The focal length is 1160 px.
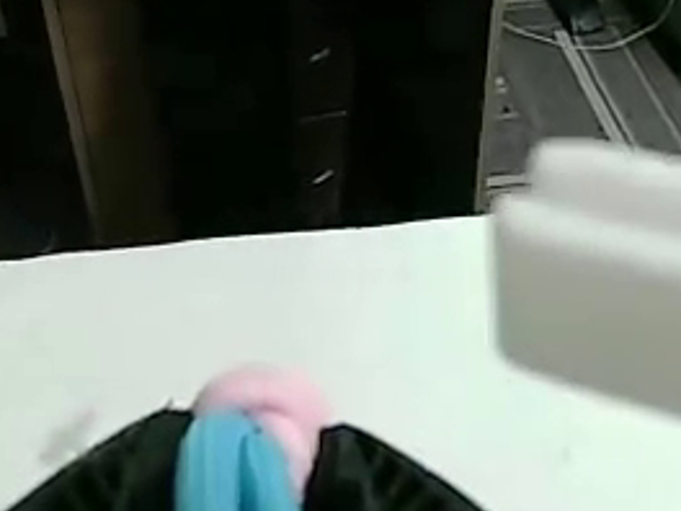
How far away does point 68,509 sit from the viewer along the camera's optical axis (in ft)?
0.359

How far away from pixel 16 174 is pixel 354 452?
1.858 m

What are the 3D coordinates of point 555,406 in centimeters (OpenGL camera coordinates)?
(9.4, -6.6, -51.1)

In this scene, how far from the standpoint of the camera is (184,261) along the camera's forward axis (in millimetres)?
592

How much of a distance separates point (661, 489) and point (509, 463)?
0.061m

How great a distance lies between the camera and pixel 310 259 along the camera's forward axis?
58.9cm

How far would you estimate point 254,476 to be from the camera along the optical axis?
0.115 m

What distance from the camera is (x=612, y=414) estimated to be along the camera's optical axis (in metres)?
0.506

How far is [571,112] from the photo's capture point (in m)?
1.972

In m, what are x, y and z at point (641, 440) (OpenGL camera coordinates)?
(0.126, -0.077, -0.494)

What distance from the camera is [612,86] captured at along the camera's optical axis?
201.5cm

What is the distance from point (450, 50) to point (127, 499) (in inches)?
45.16

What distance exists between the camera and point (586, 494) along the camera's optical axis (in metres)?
0.476

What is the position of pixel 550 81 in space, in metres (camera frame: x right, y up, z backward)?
(0.366, 0.303, -2.040)

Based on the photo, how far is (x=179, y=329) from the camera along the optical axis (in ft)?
1.830

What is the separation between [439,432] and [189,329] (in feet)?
0.439
